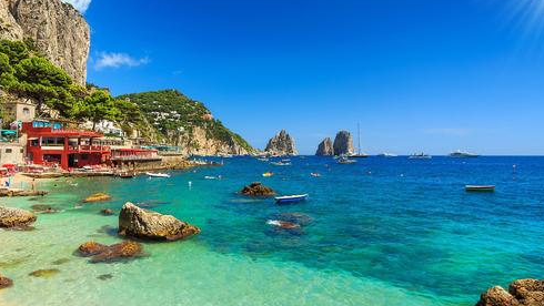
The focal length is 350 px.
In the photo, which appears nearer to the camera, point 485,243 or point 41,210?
point 485,243

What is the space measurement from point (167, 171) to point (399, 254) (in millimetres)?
66390

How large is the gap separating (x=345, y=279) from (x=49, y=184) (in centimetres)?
4243

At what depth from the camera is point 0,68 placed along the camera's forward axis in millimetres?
66652

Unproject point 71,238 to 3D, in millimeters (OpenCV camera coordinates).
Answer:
(-11051, 4758, 18902)

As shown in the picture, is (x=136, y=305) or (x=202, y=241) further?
(x=202, y=241)

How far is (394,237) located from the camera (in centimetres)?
2261

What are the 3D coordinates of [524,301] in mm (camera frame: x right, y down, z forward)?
(7891, 4647, 10949)

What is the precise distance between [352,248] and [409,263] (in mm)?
3190

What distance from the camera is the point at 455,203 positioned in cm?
3998

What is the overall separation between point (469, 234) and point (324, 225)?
975cm

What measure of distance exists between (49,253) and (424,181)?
6984 centimetres

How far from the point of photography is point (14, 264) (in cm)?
1443

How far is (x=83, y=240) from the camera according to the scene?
61.9 feet

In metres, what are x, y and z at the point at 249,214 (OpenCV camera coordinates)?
(-1.93, 5.23, 29.33)

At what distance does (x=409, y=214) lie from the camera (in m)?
31.8

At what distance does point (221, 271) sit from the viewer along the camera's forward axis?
49.3ft

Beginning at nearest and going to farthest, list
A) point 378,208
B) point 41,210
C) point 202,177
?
point 41,210 → point 378,208 → point 202,177

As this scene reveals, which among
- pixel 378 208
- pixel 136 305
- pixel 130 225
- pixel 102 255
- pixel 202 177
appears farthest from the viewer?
pixel 202 177

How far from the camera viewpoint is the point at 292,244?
20.0 m

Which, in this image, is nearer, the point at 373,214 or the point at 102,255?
the point at 102,255

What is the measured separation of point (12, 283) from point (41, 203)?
20.8 metres

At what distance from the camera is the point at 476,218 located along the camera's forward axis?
99.6 feet
